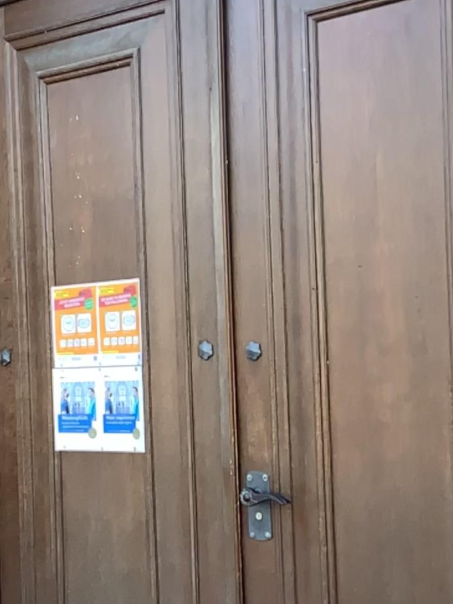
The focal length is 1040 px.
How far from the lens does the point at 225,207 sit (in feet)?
11.1

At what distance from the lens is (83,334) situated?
12.2 ft

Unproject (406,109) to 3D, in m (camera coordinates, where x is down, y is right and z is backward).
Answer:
(-0.56, 0.52, -3.04)

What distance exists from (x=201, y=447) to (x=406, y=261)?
3.09ft

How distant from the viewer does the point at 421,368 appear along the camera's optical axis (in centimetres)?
299

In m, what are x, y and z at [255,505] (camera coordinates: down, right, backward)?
(0.65, 0.09, -3.27)

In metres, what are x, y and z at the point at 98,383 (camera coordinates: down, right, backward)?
(0.29, -0.45, -3.67)

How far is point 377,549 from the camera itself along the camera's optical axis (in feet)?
10.0

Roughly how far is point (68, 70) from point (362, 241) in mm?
1362

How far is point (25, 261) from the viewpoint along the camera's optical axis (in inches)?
153

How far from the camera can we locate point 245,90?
3345 mm

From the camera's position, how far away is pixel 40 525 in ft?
12.6

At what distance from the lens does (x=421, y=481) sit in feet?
9.77

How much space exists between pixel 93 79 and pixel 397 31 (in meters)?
1.17

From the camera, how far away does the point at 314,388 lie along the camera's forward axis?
3.18m
